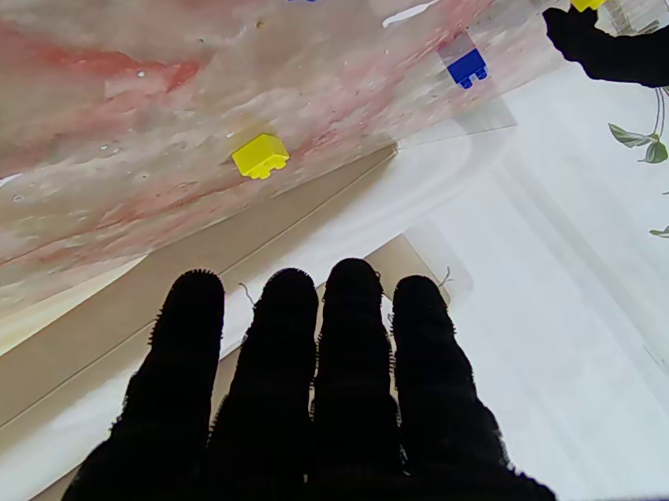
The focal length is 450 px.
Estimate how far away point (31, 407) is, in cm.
43.1
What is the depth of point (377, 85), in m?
0.364
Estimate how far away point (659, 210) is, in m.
0.806
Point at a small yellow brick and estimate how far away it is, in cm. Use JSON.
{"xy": [260, 157], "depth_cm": 34.6}
